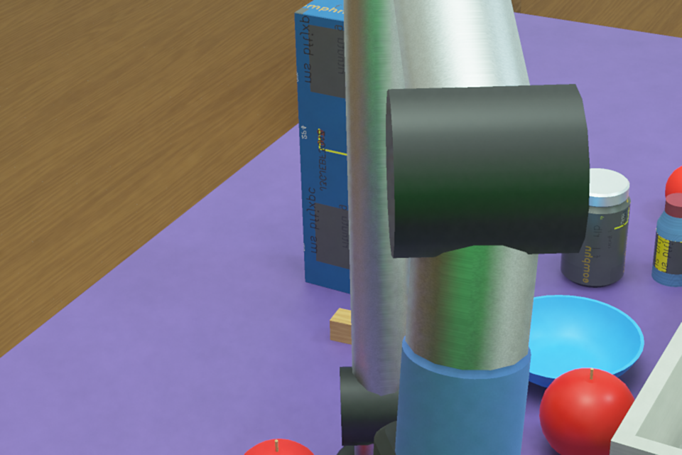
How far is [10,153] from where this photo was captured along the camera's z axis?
314.2 cm

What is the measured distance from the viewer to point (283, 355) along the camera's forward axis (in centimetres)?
131.7

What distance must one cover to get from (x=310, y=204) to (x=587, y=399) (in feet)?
1.262

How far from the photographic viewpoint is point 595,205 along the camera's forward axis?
1.362 m

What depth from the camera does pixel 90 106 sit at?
3361mm

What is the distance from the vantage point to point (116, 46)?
12.173 ft

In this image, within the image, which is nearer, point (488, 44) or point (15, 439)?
point (488, 44)

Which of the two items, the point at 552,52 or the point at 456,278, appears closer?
the point at 456,278

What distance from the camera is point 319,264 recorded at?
141.3cm

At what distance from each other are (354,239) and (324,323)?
13.61 inches

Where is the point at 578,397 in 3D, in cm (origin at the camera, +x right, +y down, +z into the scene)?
(19.7, 14.0, 113.0)

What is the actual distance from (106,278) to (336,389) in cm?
32.1

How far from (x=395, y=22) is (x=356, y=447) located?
1.146 ft

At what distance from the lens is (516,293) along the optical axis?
50.0 centimetres

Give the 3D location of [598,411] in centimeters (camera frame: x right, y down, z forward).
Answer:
(21.2, 15.2, 112.2)

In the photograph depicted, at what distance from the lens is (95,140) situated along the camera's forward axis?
10.474 ft
